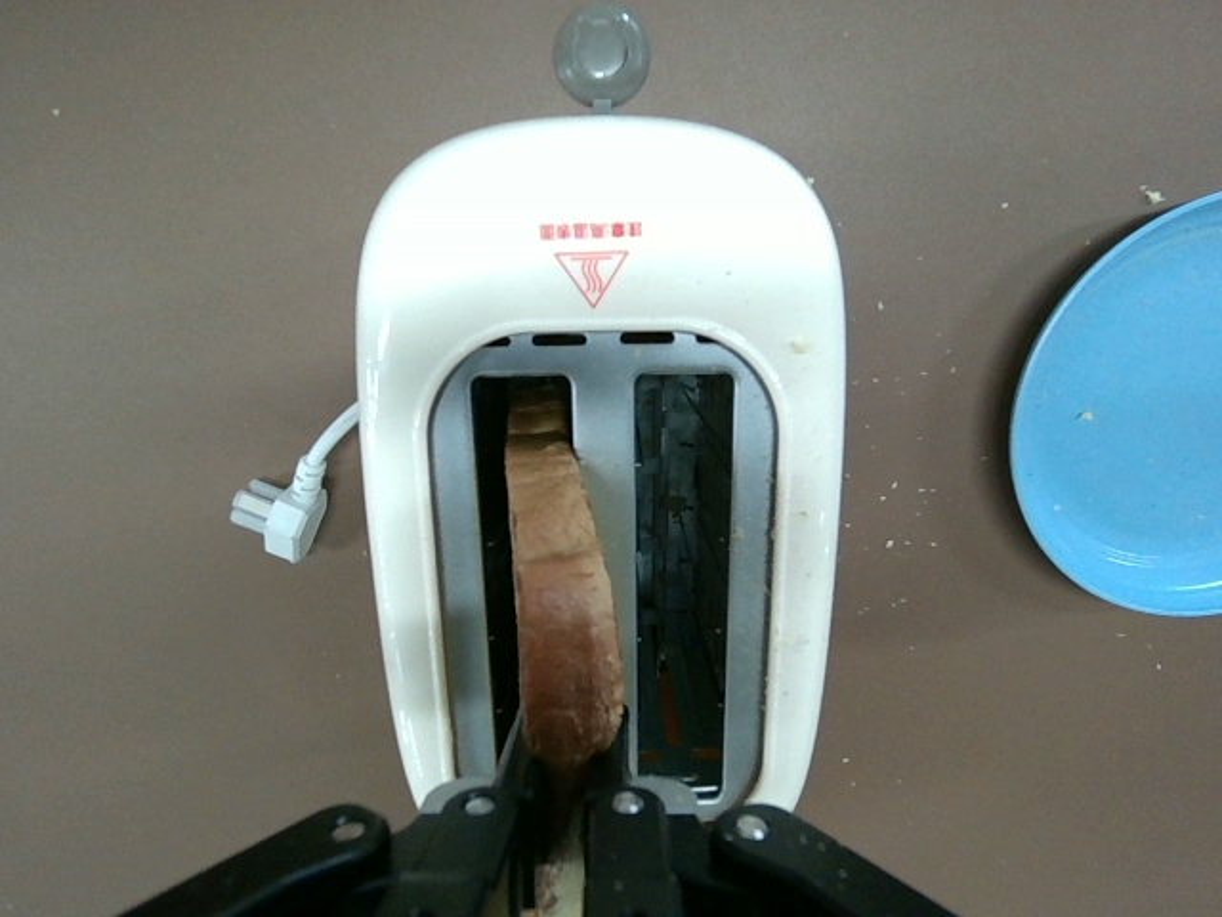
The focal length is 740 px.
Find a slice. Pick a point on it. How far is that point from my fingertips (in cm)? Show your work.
Where the fingertips would meet: pixel (571, 746), depth ≈ 16.4 cm
Slice: pixel (564, 583), depth ≈ 13.3 cm
Ahead = object depth - fingertip depth = 13.3 - 16.4 = -3.1 cm
Right of the fingertips ≈ 0.1 cm
Down from the fingertips ≈ -4.1 cm
Straight-line distance = √(ahead² + right² + down²) = √((-3.1)² + 0.1² + (-4.1)²) = 5.1 cm
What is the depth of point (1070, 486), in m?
0.355
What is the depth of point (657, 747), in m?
0.225
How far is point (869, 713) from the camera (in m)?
0.396
